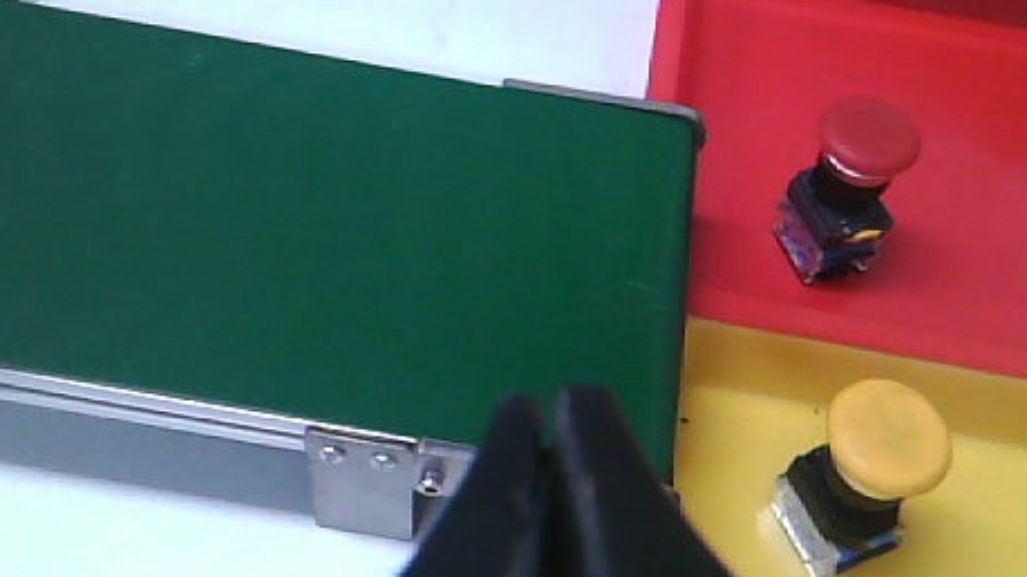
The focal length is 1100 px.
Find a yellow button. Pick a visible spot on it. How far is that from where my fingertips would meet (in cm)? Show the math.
Where the fingertips would meet: pixel (573, 479), depth: about 11.7 cm
Yellow button: pixel (889, 437), depth: about 33.6 cm
Forward = object depth - fingertip depth = 33.6 - 11.7 = 21.9 cm
Right of the fingertips: about 10.1 cm
Down from the fingertips: about 4.7 cm
Straight-line distance = sqrt(forward^2 + right^2 + down^2) = sqrt(21.9^2 + 10.1^2 + 4.7^2) = 24.6 cm
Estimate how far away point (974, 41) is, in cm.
56.7
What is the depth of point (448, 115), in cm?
40.9
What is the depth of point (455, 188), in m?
0.388
